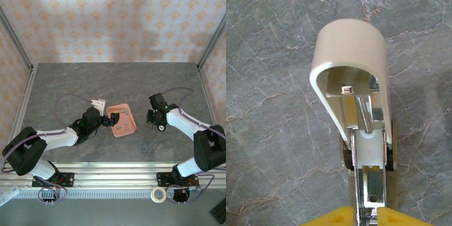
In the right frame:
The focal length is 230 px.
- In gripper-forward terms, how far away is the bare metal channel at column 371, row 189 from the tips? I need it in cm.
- 2.5 cm in the pointing direction.
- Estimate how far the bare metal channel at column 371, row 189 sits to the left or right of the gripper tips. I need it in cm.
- About 0.2 cm right, I think.
